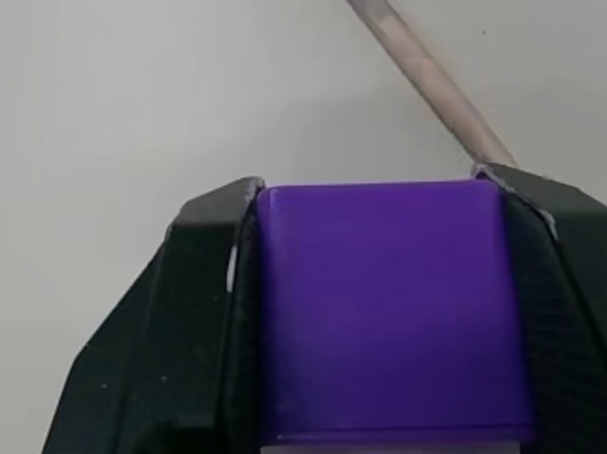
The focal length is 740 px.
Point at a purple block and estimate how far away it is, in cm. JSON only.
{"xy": [396, 375], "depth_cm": 7.4}
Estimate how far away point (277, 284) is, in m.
0.08
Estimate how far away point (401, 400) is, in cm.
7.3
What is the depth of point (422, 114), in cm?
11.8
